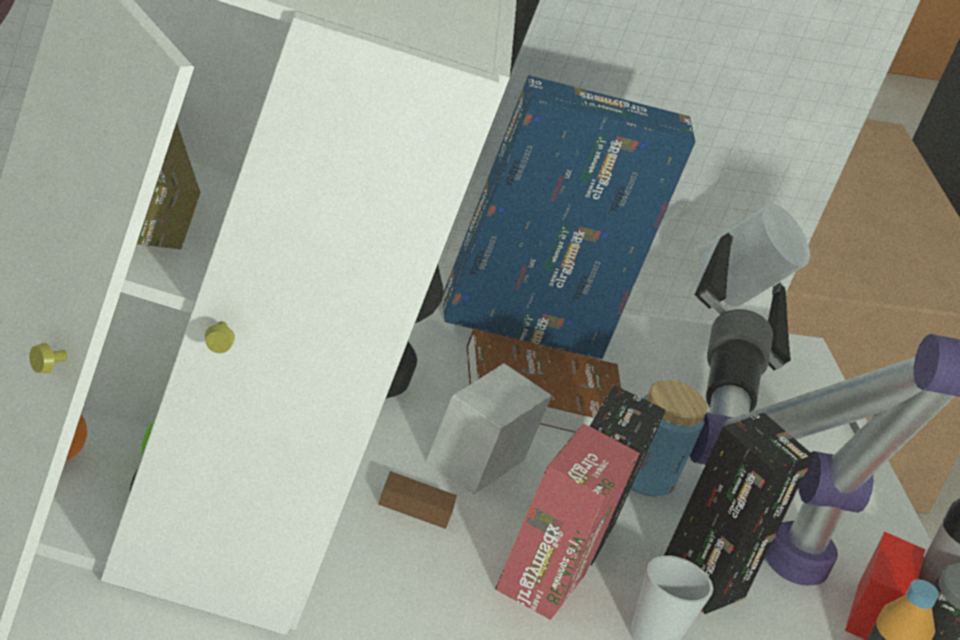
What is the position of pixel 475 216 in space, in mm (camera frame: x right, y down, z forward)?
(-5, -116, 3749)

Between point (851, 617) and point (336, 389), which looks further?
point (851, 617)

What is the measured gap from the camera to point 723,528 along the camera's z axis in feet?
11.300

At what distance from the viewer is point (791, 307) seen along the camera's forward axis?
4.901 meters

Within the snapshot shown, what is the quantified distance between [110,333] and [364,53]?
0.593 m

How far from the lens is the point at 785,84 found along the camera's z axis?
3946mm

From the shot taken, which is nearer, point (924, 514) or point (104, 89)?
point (104, 89)

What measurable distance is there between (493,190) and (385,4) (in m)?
0.769

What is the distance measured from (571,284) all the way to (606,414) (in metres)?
0.351

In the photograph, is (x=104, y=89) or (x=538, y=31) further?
(x=538, y=31)

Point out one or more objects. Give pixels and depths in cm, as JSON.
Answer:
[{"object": "block", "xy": [417, 499], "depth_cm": 344.8}]

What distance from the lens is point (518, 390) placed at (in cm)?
354.5

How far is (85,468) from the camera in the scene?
3324 millimetres

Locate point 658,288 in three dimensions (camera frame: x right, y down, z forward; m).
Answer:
(0.218, -0.038, 4.091)

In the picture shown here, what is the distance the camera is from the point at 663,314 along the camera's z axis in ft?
13.511

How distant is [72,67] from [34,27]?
0.793 metres

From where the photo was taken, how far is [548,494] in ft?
10.928

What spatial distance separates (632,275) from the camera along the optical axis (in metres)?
3.758
